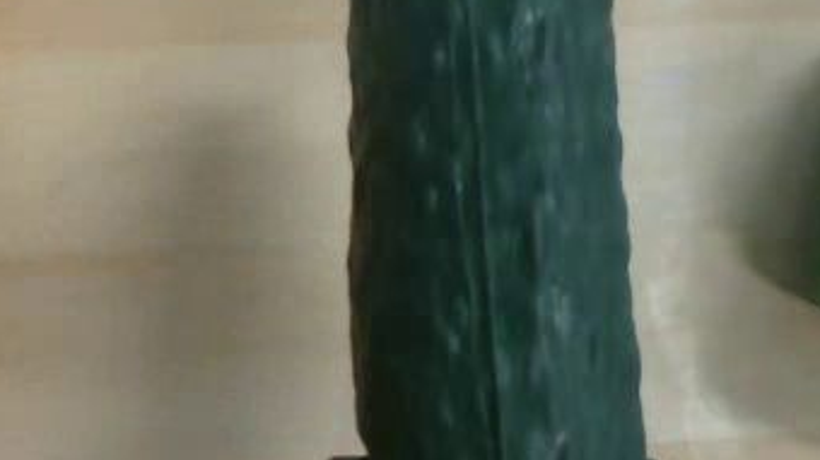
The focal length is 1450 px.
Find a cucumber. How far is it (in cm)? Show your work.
Position in the image: (488, 254)
Edge pixels: (350, 241), (626, 223)
Apparent size = √((626 - 350)² + (241 - 223)²) = 277 px
Actual size ≈ 3.1 cm
Distance from the camera = focal length × actual size / apparent size = 1450 × 3.1 / 277 = 16.2 cm
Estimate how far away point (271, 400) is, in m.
0.295
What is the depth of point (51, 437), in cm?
28.9
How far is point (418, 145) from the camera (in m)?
0.159
